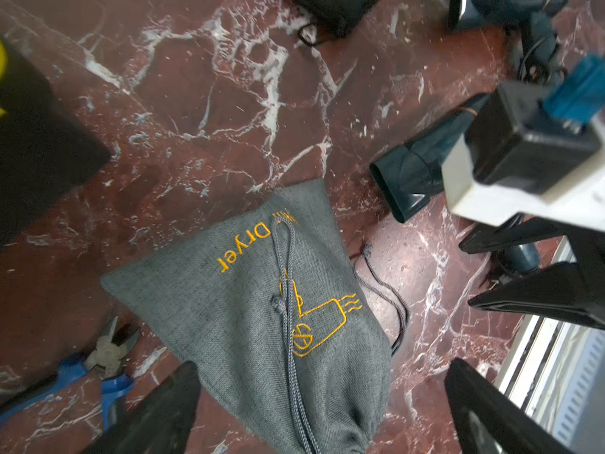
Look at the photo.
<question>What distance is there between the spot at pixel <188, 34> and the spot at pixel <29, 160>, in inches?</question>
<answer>7.3 in</answer>
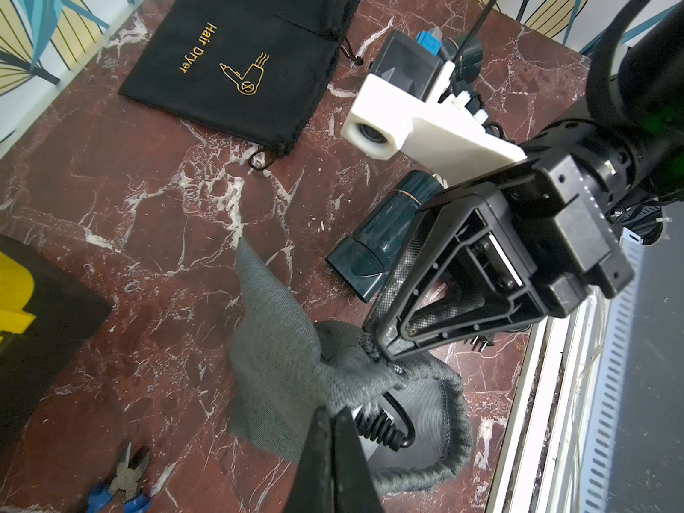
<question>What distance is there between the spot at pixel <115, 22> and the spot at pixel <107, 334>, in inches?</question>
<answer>17.4 in</answer>
